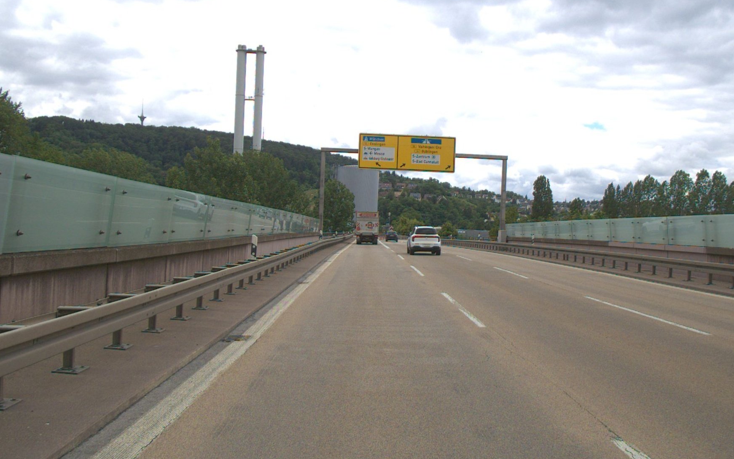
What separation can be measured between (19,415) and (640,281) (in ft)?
65.2

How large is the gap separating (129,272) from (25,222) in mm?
3632

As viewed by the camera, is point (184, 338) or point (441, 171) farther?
point (441, 171)

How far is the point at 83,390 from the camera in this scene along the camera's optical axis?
603 centimetres

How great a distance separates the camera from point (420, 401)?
20.4 ft

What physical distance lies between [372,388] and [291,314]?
5929mm

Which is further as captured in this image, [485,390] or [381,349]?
[381,349]

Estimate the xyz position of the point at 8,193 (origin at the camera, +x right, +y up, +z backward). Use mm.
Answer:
(-3665, 351, -7056)

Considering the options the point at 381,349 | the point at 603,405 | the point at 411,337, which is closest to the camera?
the point at 603,405

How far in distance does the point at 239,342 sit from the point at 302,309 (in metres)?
3.94

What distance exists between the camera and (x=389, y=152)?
56.3 metres

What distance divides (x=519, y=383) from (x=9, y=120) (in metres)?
53.7

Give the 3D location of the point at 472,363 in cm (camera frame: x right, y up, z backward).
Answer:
(125, -151, -799)

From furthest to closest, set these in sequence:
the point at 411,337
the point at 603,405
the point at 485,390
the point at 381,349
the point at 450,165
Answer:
the point at 450,165, the point at 411,337, the point at 381,349, the point at 485,390, the point at 603,405

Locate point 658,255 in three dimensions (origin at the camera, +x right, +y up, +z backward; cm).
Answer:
(1135, -96, -2625)

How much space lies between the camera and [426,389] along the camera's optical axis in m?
6.74

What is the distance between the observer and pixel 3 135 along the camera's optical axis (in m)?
52.6

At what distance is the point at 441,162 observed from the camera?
56.3 meters

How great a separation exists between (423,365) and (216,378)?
233 centimetres

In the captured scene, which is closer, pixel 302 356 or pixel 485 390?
pixel 485 390

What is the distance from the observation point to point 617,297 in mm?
16536

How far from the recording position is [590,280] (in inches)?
853

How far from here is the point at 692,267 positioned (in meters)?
20.8
